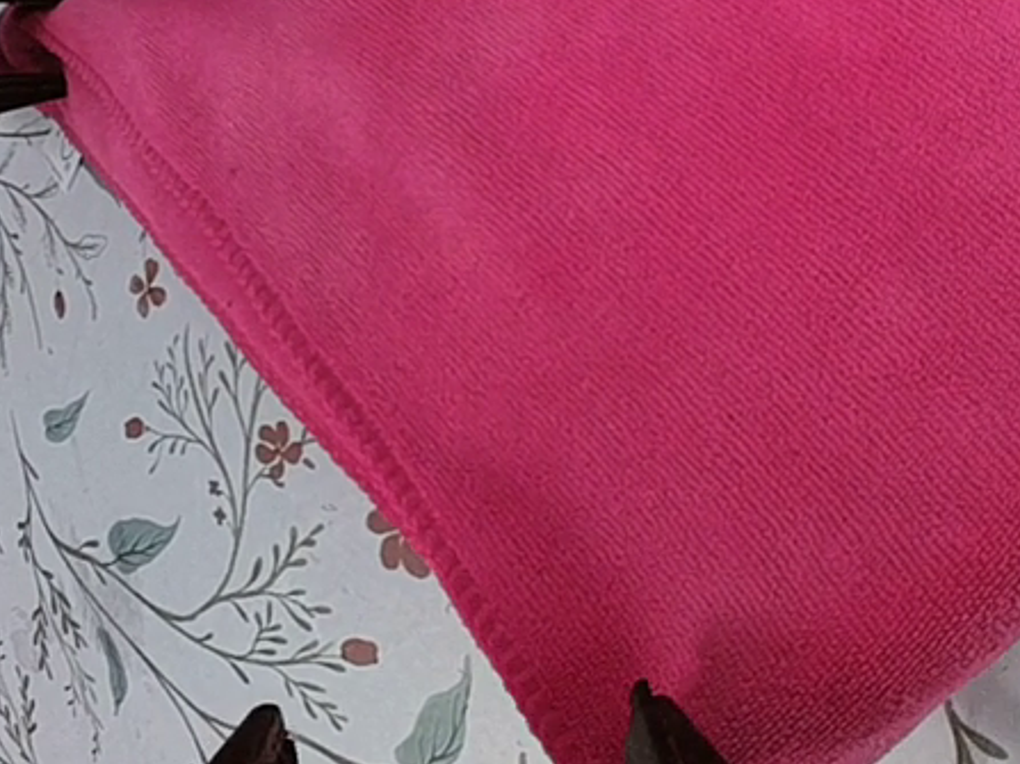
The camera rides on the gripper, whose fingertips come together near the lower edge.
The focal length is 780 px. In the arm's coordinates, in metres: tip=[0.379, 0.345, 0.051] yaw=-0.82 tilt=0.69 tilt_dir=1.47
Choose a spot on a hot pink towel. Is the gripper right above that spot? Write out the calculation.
Hot pink towel: pixel (672, 174)
Going straight down, the gripper lands at: (551, 662)
Error right in the picture ≈ 0.023 m
Error up in the picture ≈ 0.077 m
Picture right, in the arm's axes = (cos(yaw), sin(yaw)) = (cos(-0.82), sin(-0.82)) = (0.682, -0.731)
Picture up, in the arm's axes = (-sin(yaw), cos(yaw)) = (0.731, 0.682)
Move = error right × picture right + error up × picture up = 0.023 × (0.682, -0.731) + 0.077 × (0.731, 0.682) = (0.072, 0.036) m
Target = tip + move = (0.379, 0.345) + (0.072, 0.036) = (0.451, 0.381) m
Length of the move = √(0.072² + 0.036²) = 0.080 m
Lined up (within 0.02 m)? 0.080 ≥ 0.02, so no
